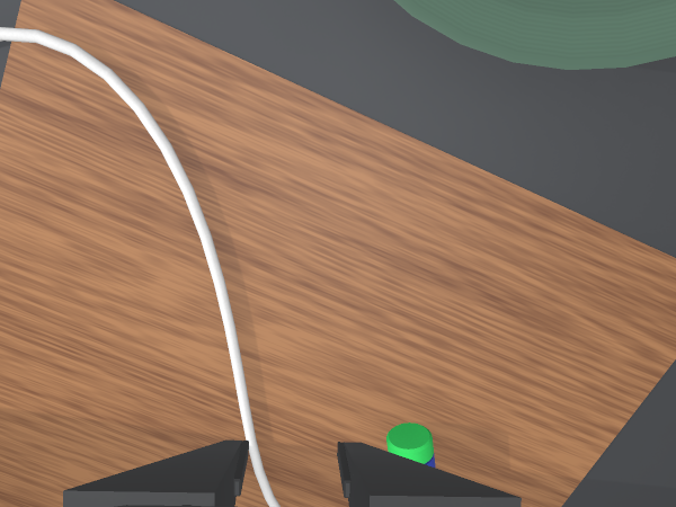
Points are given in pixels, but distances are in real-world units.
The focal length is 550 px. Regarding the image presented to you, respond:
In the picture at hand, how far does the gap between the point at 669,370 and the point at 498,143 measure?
11.9 cm

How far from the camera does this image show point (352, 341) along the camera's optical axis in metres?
0.22

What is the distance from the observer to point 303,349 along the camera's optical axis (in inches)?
8.64

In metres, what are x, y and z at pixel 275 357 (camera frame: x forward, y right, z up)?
(0.220, -0.026, -0.042)

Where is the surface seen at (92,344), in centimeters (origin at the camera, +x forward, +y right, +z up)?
(21.5, -10.0, -3.7)

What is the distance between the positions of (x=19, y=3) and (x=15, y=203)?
0.07 m

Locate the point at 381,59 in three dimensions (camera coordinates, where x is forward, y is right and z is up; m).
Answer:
(0.185, 0.014, 0.065)

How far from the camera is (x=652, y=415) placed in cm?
23.7

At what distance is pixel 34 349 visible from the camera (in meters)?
0.21

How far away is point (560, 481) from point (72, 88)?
25.3 centimetres

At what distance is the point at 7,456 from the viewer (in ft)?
0.76

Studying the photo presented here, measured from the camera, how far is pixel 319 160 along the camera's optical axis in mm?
195

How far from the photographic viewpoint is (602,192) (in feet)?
0.67

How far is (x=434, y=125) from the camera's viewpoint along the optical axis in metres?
0.19

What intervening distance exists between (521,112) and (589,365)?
10.6 centimetres

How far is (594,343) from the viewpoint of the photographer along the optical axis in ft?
0.73

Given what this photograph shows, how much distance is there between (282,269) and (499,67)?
0.10 m
